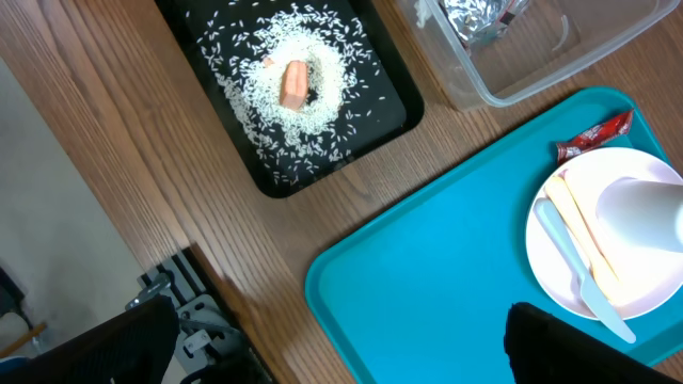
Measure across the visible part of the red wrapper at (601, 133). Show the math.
Real span ≈ 8.4 cm
Opposite edges: (558, 154), (632, 120)
Span in pixels = √((632 - 558)² + (154 - 120)²) = 81 px
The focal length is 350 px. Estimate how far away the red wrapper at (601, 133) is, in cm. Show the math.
Distance from the camera = focal length × real span / span in pixels = 350 × 8.4 / 81 = 36.3 cm
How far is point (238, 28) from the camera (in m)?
0.369
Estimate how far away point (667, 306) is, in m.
0.389
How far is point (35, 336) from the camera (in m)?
1.080
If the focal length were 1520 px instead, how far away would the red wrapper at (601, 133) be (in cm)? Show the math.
Distance from the camera = focal length × real span / span in pixels = 1520 × 8.4 / 81 = 157.6 cm
